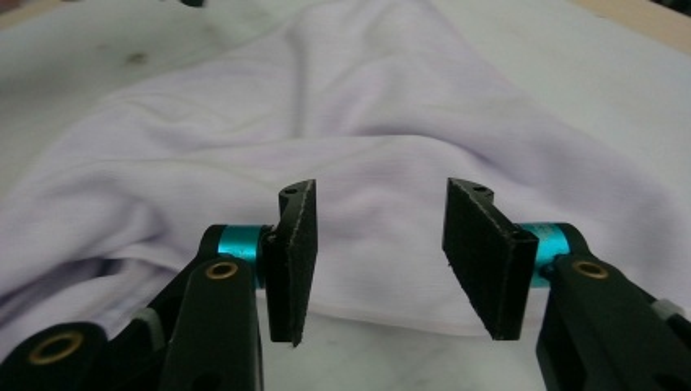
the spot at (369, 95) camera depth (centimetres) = 26
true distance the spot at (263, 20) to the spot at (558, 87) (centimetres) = 26
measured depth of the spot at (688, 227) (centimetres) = 18
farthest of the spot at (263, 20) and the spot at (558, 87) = spot at (263, 20)
